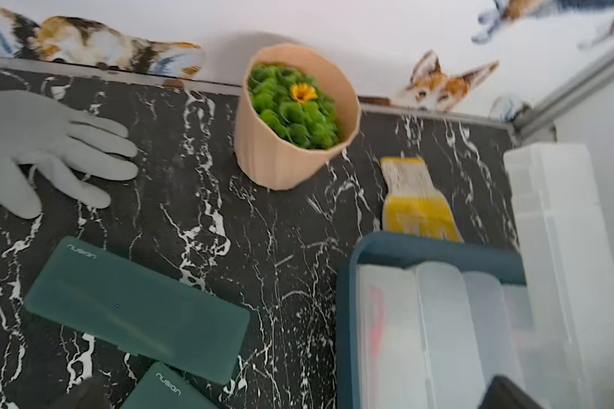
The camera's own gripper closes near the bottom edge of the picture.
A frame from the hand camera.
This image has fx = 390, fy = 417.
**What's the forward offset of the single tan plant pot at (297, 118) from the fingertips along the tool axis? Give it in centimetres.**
32.1

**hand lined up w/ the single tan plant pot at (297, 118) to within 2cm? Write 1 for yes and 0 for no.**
0

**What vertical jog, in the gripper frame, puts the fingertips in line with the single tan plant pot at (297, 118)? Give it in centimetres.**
3.8 down

